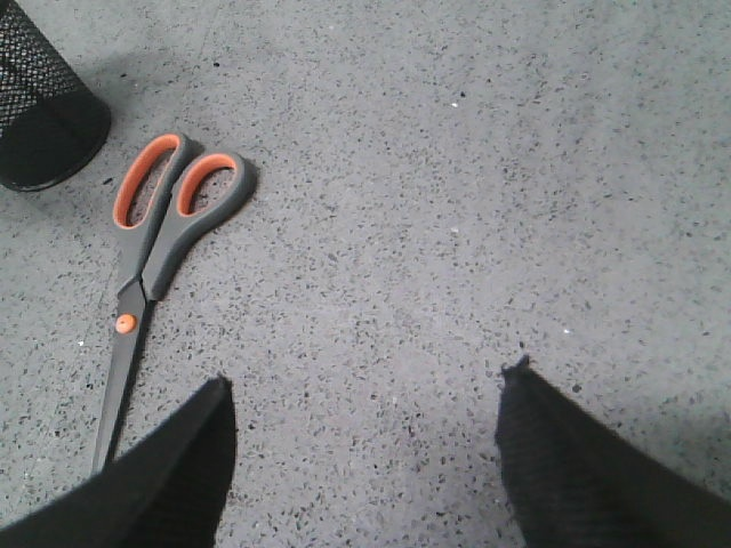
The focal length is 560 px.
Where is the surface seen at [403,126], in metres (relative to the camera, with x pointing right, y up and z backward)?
(0.019, 0.077, -0.318)

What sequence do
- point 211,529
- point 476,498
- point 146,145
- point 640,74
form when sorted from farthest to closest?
point 146,145, point 640,74, point 476,498, point 211,529

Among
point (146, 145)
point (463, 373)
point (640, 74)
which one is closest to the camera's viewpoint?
point (463, 373)

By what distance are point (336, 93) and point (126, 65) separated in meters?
0.166

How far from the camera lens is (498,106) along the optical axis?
31.1 cm

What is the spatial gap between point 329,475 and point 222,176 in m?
0.180

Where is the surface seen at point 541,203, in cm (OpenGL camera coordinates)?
(8.4, 2.9, -27.3)

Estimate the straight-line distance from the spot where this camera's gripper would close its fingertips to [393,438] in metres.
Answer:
0.122

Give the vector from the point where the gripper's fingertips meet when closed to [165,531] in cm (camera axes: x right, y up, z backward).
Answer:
(-2.8, -0.5, 4.1)

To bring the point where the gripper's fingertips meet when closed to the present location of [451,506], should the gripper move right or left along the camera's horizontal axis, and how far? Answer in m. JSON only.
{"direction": "right", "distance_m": 0.031}

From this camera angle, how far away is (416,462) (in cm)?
22.5

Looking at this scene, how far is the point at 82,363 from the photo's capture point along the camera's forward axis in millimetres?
280

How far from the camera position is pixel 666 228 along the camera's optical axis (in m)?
0.254

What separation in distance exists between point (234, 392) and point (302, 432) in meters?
0.039

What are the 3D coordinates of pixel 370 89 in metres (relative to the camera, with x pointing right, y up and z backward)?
(0.000, 0.104, -0.338)

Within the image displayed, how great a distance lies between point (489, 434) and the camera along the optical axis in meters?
0.225

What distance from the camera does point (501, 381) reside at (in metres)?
0.234

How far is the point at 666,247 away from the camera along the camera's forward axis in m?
0.249

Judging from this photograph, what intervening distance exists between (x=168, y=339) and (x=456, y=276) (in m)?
0.145

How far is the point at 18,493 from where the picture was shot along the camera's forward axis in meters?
0.253

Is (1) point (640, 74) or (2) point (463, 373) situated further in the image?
(1) point (640, 74)

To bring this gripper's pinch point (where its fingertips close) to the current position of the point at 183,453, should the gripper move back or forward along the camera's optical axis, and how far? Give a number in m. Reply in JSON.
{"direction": "back", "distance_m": 0.033}

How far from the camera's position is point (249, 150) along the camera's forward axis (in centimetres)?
33.3

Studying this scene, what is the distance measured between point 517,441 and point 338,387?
152mm

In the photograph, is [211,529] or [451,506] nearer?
[211,529]

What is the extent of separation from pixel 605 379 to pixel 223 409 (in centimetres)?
17.5
